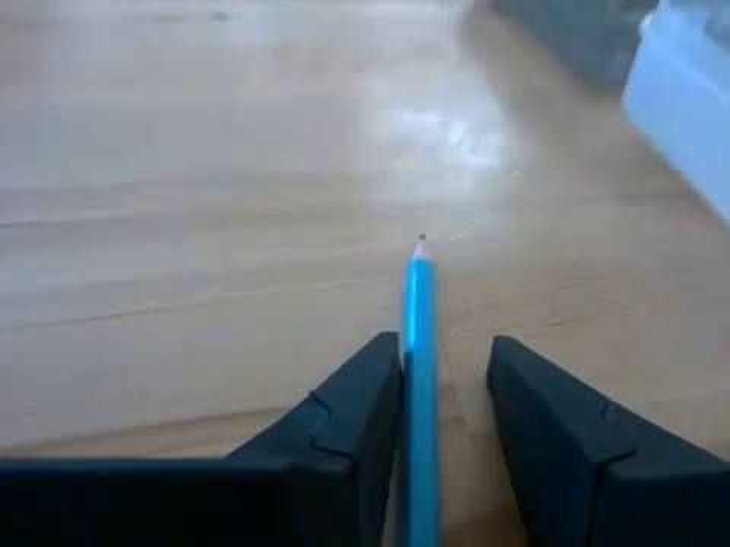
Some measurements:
<question>Estimate, in the real 3D scene, the distance from the spot at pixel (155, 411) to the spot at pixel (69, 72). (in centimeters) No need to be exact.</question>
<answer>approximately 12 cm</answer>
<question>Estimate, in the real 3D scene, the distance from the spot at pixel (317, 524) to the spot at pixel (110, 105). (in centimeters) No need to be exact.</question>
<answer>approximately 14 cm</answer>
<question>Estimate, in the real 3D scene, the distance from the spot at pixel (81, 219) to the spot at pixel (324, 306). (in centimeters) No need to be exact.</question>
<answer>approximately 6 cm</answer>
<question>In this picture, how far from the camera is the spot at pixel (324, 306) in centimeters? No need to be exact.</question>
<answer>approximately 10 cm</answer>
<question>The spot at pixel (69, 72) is how far from the camera in centimeters? No need to be exact.</question>
<answer>approximately 15 cm</answer>
<question>For this image, determine the depth of the spot at pixel (85, 183). (in centimeters) No need to be exact.</question>
<answer>approximately 12 cm</answer>
